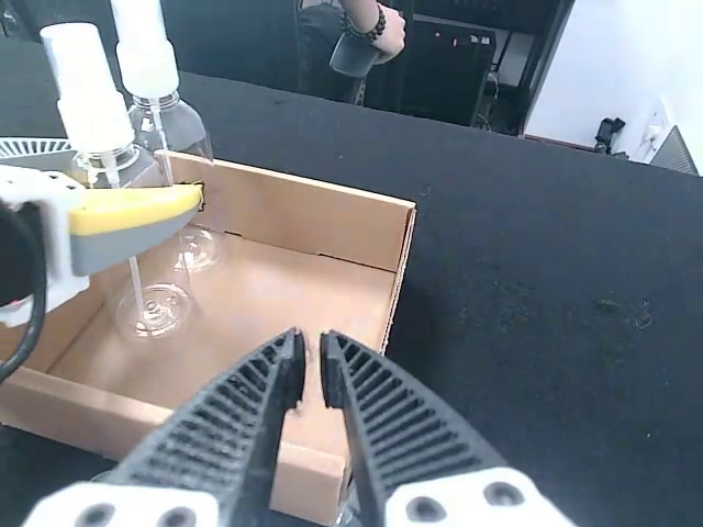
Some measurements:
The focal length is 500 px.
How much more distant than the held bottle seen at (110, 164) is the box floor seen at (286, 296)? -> About 7.7cm
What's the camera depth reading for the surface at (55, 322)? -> About 24.3cm
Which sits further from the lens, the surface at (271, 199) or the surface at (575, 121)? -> The surface at (575, 121)
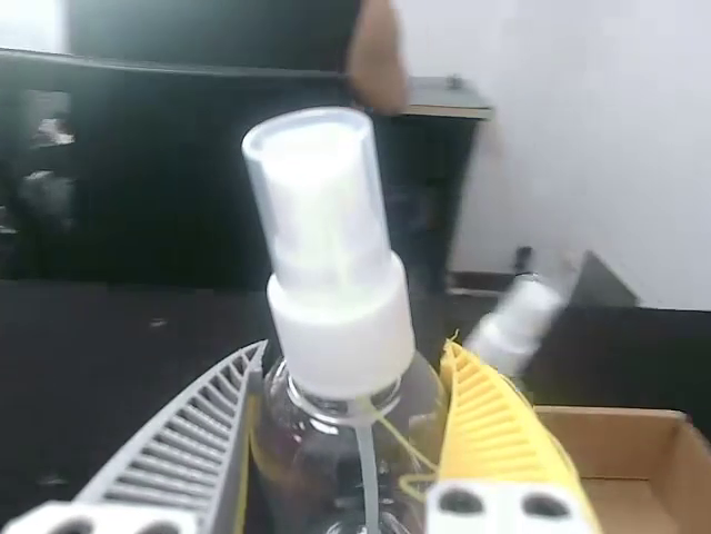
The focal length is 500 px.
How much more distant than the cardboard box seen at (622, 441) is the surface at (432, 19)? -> About 130.5cm
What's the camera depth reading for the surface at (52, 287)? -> About 47.8cm
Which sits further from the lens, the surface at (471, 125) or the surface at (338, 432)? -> The surface at (471, 125)
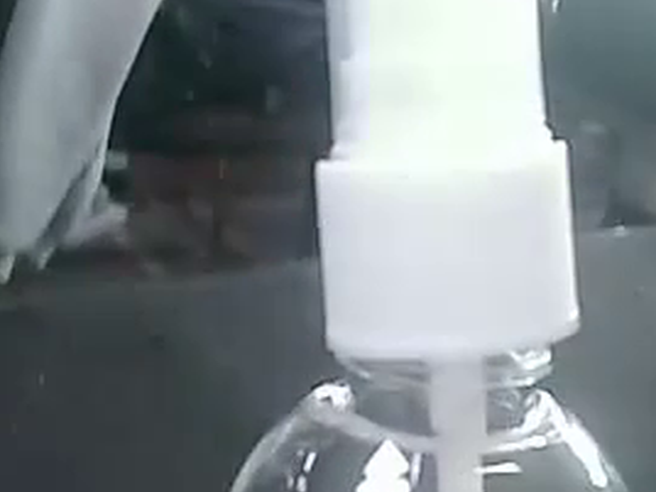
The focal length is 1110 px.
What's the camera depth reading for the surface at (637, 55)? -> About 227.4cm
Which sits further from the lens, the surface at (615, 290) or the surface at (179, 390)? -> The surface at (615, 290)
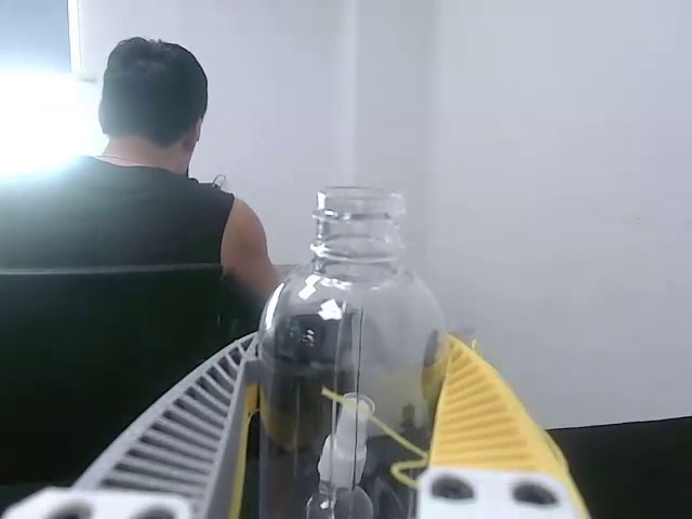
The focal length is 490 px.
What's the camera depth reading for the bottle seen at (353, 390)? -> About 10.6cm
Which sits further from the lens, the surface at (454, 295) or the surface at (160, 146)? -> The surface at (454, 295)
